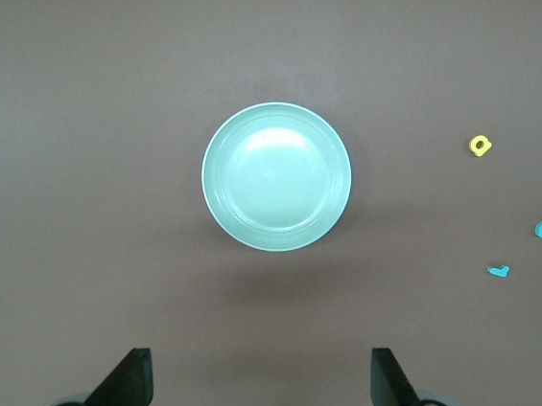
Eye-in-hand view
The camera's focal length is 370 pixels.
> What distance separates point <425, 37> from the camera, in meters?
I'd estimate 0.482 meters.
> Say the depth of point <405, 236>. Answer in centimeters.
I'd say 52.1 centimeters.
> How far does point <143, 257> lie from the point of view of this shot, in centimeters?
Close to 54.6 centimeters.
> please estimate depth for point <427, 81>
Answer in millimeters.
Depth: 489 millimeters.
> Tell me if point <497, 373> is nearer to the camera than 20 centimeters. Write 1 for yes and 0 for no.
0
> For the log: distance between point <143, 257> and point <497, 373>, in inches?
Approximately 22.2 inches.
